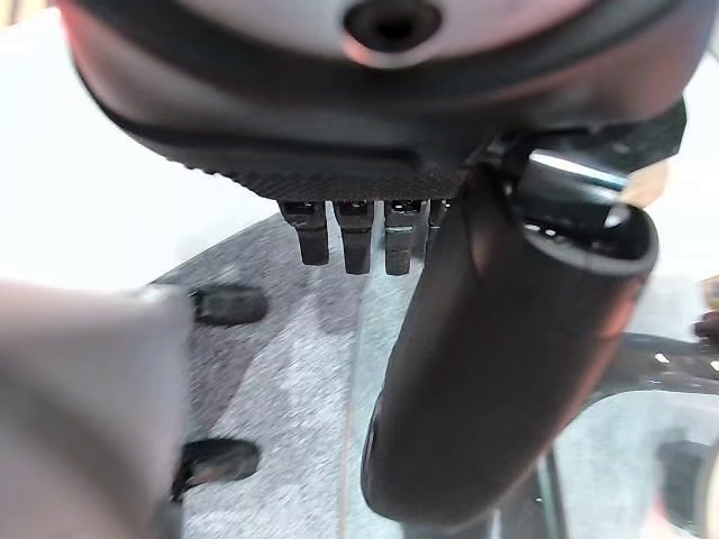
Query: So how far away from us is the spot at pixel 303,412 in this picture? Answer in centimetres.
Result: 62
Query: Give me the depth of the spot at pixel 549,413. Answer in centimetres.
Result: 7
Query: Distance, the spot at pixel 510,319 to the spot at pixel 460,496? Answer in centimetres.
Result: 6
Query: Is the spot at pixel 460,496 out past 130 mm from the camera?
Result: no
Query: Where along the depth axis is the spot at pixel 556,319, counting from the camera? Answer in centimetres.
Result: 6
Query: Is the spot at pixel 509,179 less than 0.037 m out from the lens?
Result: no
